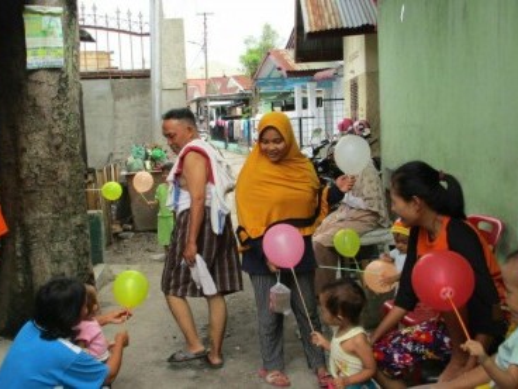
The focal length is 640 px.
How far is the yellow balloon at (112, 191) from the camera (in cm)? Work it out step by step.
Opposite edges: (100, 191), (122, 191)
Physical size ≈ 22.3 cm
Size in pixels = 122 − 100 = 22 px
Depth = focal length × physical size / size in pixels = 640 × 22.3 / 22 = 648.7 cm
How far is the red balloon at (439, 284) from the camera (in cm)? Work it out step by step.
Opposite edges: (411, 280), (475, 280)
Physical size ≈ 23.7 cm
Size in pixels = 475 − 411 = 64 px
Depth = focal length × physical size / size in pixels = 640 × 23.7 / 64 = 237.0 cm
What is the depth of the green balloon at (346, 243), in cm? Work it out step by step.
Opposite edges: (346, 228), (346, 257)
Physical size ≈ 19.2 cm
Size in pixels = 257 − 228 = 29 px
Depth = focal length × physical size / size in pixels = 640 × 19.2 / 29 = 423.7 cm
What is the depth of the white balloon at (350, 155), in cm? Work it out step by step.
Opposite edges: (353, 134), (353, 175)
Physical size ≈ 27.8 cm
Size in pixels = 175 − 134 = 41 px
Depth = focal length × physical size / size in pixels = 640 × 27.8 / 41 = 434.0 cm
